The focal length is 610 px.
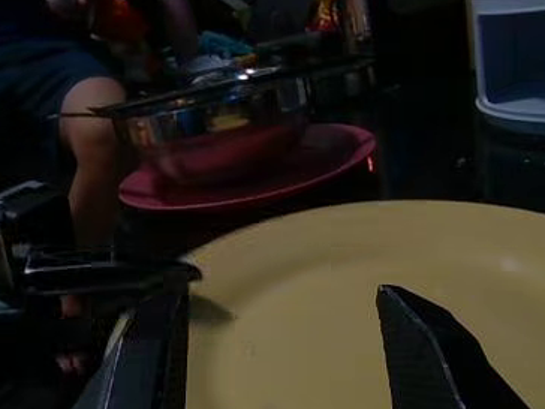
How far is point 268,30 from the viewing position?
1.190 metres

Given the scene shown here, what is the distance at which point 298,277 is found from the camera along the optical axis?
303 millimetres

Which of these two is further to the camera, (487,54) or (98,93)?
(98,93)

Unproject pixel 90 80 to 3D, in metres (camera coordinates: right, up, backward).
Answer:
(-0.320, 0.221, -1.054)

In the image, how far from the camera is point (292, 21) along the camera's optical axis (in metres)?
1.134

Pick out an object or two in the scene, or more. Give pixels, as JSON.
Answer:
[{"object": "plate", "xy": [355, 358]}]

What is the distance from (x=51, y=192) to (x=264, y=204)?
5.99 inches

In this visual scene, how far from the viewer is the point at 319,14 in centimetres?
109.1

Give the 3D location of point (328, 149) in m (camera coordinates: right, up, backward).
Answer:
(0.046, 0.047, -0.511)

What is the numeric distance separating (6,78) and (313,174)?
0.844 metres

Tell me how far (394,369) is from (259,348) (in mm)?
155

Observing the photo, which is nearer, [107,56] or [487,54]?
[487,54]

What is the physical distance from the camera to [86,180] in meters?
1.013

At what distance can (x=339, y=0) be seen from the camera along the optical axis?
80.7 cm

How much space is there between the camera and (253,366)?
0.242m

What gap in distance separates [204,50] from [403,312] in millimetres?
1316

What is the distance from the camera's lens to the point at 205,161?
0.455 meters

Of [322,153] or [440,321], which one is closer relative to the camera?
[440,321]
